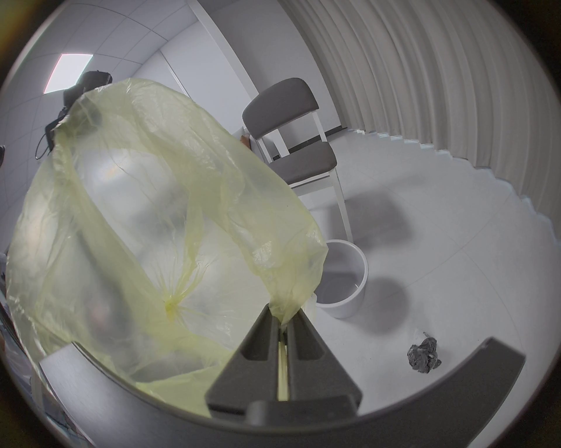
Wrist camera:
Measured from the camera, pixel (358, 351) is thirty-eight centimetres away.
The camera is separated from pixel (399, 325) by thirty-seven centimetres.
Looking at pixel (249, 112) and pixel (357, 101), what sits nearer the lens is pixel (249, 112).
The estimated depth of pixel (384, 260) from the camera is fifty-seven centimetres.
